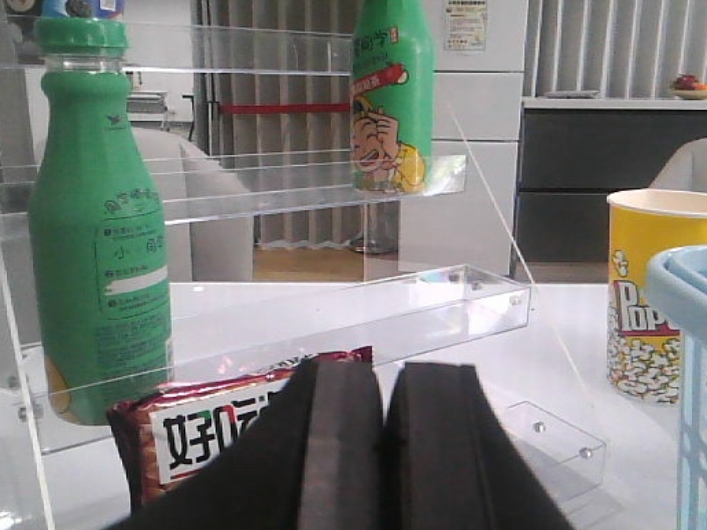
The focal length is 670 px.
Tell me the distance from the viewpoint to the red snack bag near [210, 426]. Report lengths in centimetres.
33.7 centimetres

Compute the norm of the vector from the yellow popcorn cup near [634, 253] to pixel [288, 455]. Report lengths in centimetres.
54.7 centimetres

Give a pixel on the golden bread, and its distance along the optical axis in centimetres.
There isn't a golden bread in this view.

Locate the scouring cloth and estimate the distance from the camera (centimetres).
I can't find the scouring cloth in this picture.

